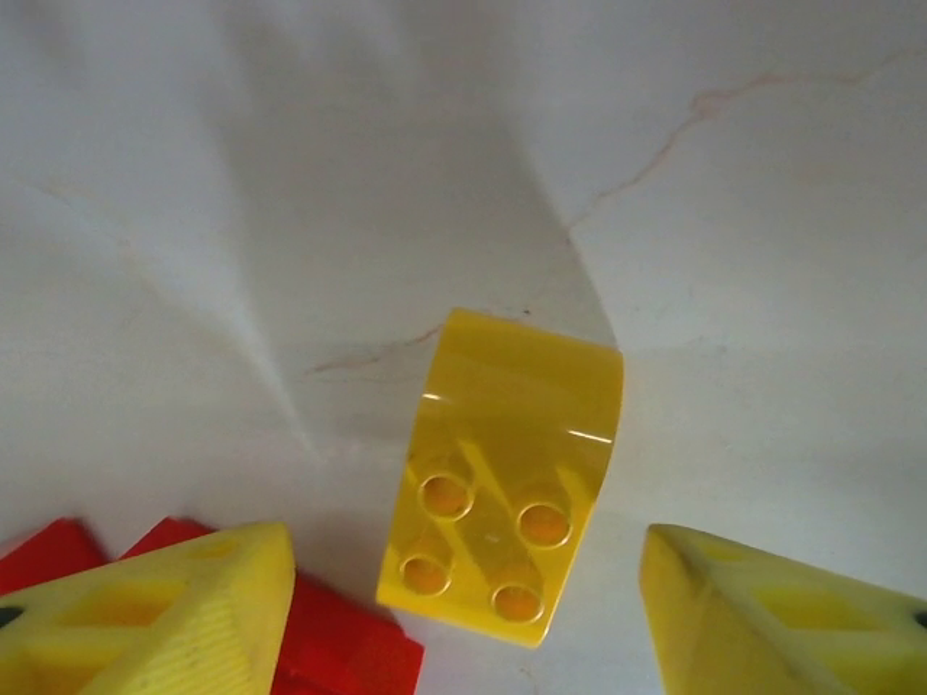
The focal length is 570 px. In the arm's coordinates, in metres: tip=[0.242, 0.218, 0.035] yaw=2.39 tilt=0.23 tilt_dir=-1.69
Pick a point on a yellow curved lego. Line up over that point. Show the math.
Yellow curved lego: at (507, 485)
Where the gripper would land: (468, 551)
Offset right in the image ≈ 0.006 m
Offset up in the image ≈ 0.013 m
Image right, in the arm's axes = (cos(yaw), sin(yaw)) = (cos(2.39), sin(2.39)) = (-0.731, 0.683)
Image up, in the arm's axes = (-sin(yaw), cos(yaw)) = (-0.683, -0.731)
Move = offset right · image right + offset up · image up = 0.006 · (-0.731, 0.683) + 0.013 · (-0.683, -0.731) = (-0.013, -0.005) m
New position = tip + move = (0.242, 0.218) + (-0.013, -0.005) = (0.229, 0.213) m
Length of the move = √((-0.013)² + (-0.005)²) = 0.014 m
Already lined up (within 0.02 m)? 0.014 < 0.02, so yes
